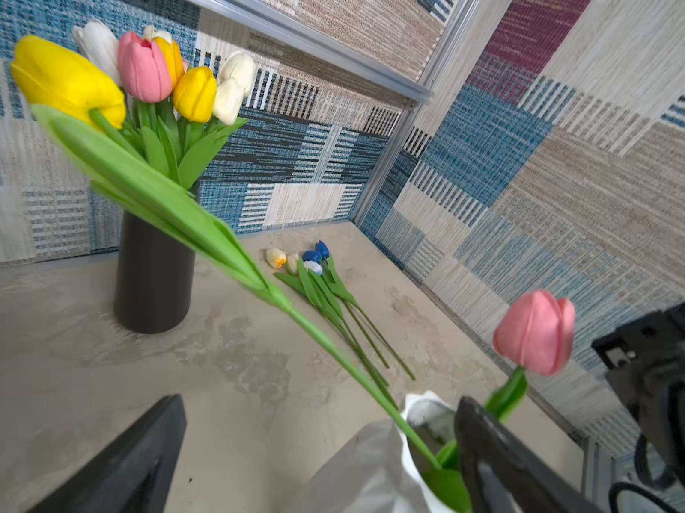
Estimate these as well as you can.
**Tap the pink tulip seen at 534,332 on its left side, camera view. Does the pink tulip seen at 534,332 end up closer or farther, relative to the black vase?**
Farther.

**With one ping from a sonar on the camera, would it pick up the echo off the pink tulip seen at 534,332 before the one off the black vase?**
Yes.

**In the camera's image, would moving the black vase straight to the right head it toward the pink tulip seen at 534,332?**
Yes.

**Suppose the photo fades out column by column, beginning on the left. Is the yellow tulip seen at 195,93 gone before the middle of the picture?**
Yes.

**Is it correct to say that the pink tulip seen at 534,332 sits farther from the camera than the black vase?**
No.

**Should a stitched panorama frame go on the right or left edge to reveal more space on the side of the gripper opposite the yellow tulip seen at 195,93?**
Right.

